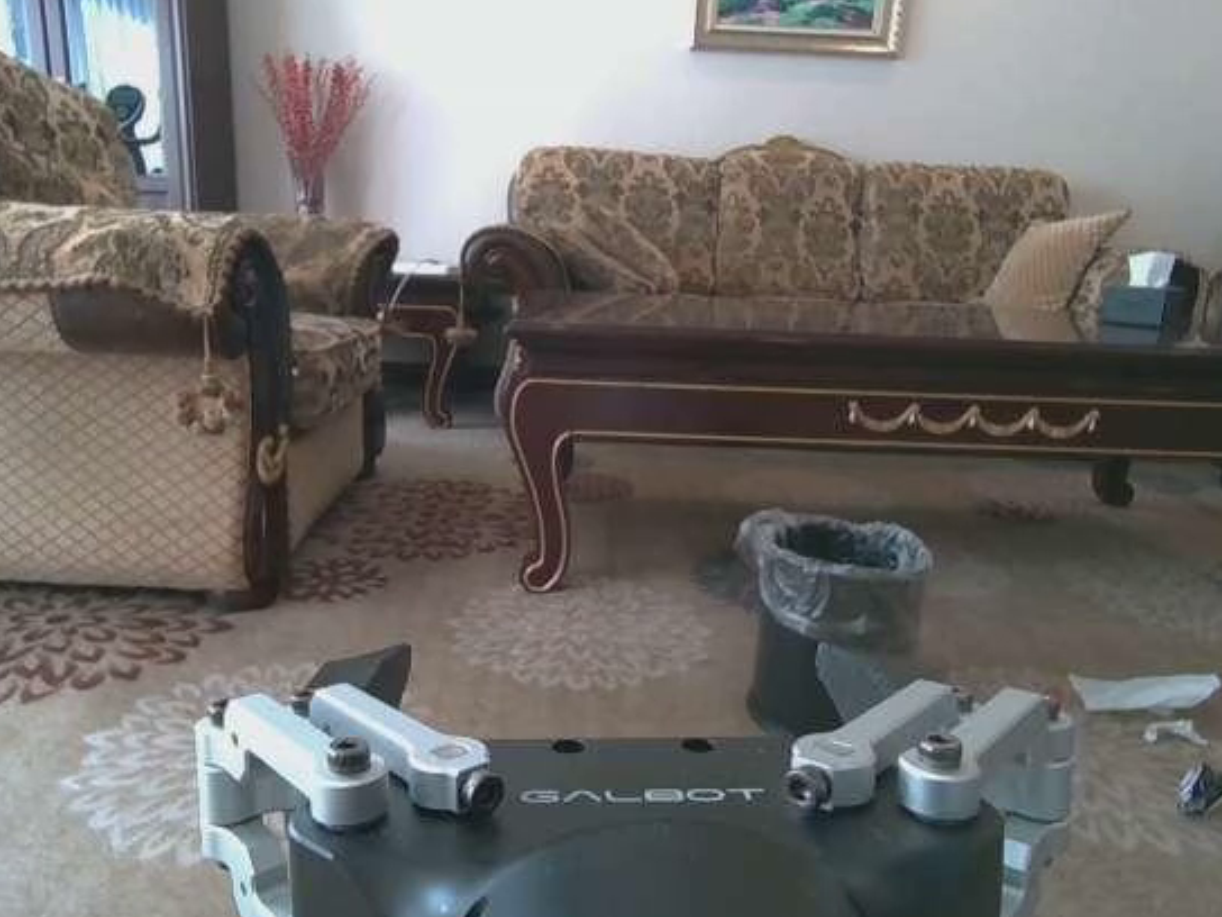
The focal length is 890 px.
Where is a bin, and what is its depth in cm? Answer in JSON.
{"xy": [834, 616], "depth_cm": 112.6}
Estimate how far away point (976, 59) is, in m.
3.366
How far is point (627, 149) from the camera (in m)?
3.461
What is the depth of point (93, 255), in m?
1.213
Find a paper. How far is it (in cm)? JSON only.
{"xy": [1142, 693], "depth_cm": 129.9}
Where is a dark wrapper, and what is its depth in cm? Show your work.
Location: (1200, 790)
Endpoints: (1179, 811), (1219, 771)
Size in pixels = √((1219 - 1179)² + (811 - 771)²) = 57 px
Actual size ≈ 6.7 cm
Distance = focal length · actual size / size in pixels = 890 · 6.7 / 57 = 104.6 cm
